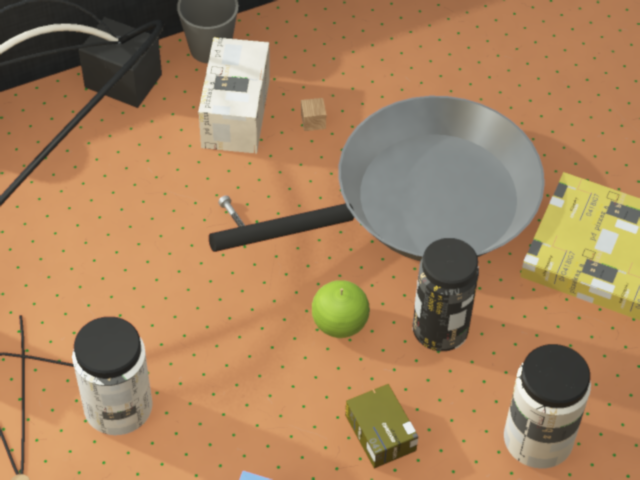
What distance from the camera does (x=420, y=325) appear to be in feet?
5.623

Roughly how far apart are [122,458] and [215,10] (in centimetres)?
61.6

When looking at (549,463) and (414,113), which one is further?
(414,113)

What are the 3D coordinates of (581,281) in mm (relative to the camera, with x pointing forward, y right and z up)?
(1760, 293, -46)

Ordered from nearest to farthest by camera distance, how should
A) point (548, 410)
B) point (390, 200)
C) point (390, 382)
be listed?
point (548, 410) → point (390, 382) → point (390, 200)

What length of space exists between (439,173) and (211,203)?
0.901 feet

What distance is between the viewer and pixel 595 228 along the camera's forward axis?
5.916 feet

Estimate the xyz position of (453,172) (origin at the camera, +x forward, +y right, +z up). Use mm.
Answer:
(1881, 160, 81)

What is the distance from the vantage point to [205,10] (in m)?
1.980

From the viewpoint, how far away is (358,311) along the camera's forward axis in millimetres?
1710

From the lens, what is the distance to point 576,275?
1765 mm

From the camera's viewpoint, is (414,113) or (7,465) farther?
(414,113)

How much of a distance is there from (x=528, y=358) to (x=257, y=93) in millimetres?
500

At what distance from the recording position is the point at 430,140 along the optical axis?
1909 millimetres

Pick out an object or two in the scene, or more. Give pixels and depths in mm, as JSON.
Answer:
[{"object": "pan", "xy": [425, 180], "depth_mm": 1874}]

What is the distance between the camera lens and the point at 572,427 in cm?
159.4

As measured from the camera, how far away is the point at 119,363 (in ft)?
5.159

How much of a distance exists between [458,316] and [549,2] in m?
0.561
